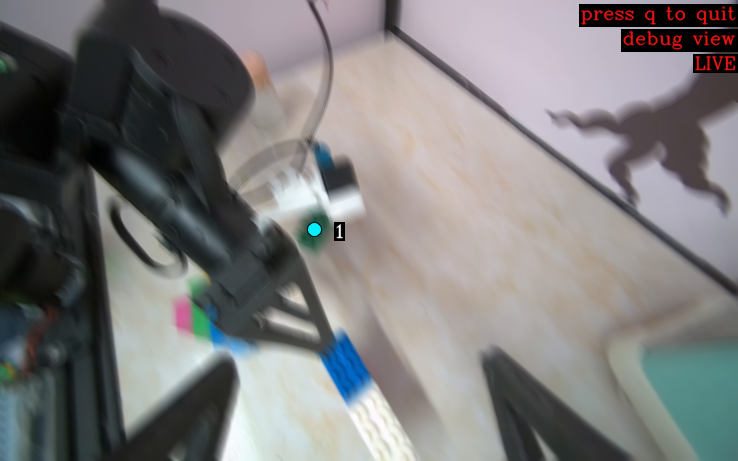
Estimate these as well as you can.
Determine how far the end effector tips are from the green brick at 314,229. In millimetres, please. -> 295 mm
